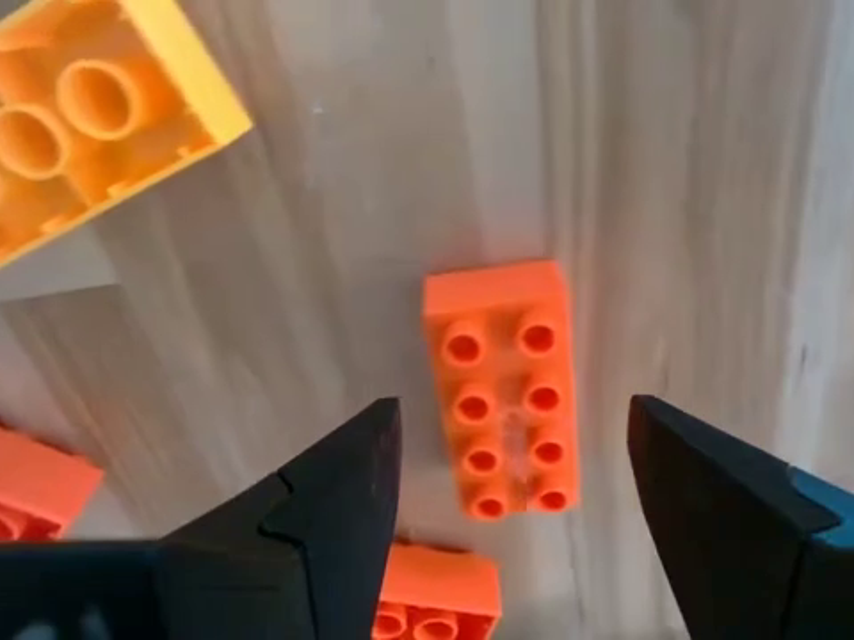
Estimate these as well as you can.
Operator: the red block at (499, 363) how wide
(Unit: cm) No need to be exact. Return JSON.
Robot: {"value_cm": 3}
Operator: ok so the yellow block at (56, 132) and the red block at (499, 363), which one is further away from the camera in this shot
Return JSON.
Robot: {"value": "red block"}
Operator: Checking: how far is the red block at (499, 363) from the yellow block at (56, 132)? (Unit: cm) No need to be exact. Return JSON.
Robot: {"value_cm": 10}
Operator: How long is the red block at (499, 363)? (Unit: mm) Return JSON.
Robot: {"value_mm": 65}
